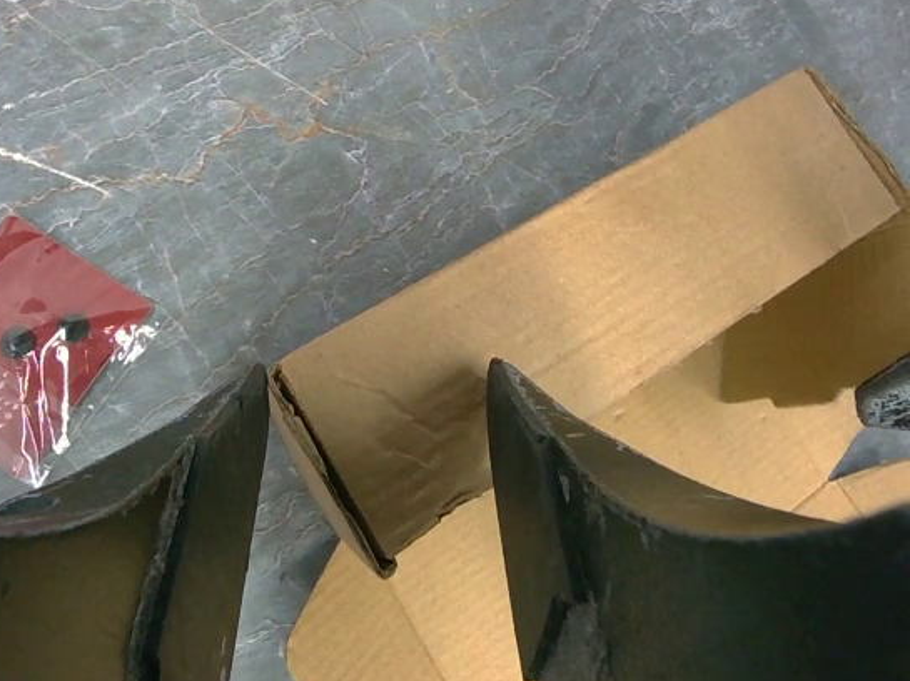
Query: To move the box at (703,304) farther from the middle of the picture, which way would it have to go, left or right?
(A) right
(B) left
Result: (A) right
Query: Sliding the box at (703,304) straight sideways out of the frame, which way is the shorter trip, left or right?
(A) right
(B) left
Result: (A) right
